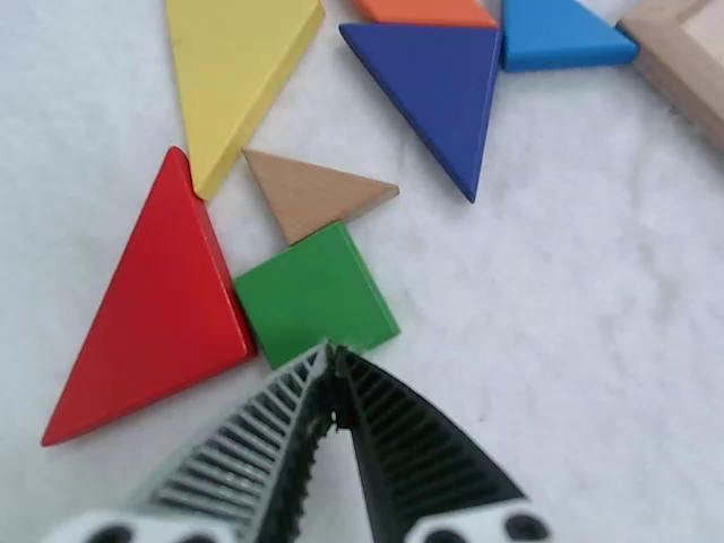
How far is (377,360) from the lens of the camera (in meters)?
0.131

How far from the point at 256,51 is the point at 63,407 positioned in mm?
109

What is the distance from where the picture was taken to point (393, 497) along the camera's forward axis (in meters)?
0.083

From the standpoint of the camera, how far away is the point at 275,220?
0.133 metres

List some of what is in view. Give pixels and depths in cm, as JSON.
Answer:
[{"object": "tan triangle", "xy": [308, 192], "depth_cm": 13.1}, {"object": "green square", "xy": [315, 292], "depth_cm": 12.5}]

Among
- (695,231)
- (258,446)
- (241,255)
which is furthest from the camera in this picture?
(241,255)

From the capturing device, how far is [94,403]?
13.4 centimetres

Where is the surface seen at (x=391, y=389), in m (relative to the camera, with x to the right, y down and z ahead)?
(0.006, 0.024, 0.105)

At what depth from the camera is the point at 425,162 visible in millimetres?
136

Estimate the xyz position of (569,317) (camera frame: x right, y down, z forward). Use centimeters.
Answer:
(5.0, 1.1, 12.4)

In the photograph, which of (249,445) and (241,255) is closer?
(249,445)

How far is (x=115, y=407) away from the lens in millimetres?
132

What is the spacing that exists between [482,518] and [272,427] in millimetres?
42

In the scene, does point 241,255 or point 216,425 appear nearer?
point 216,425

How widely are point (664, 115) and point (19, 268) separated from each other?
0.185m

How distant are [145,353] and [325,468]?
55 mm

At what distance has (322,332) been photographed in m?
0.124

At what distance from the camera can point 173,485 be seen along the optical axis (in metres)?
0.082
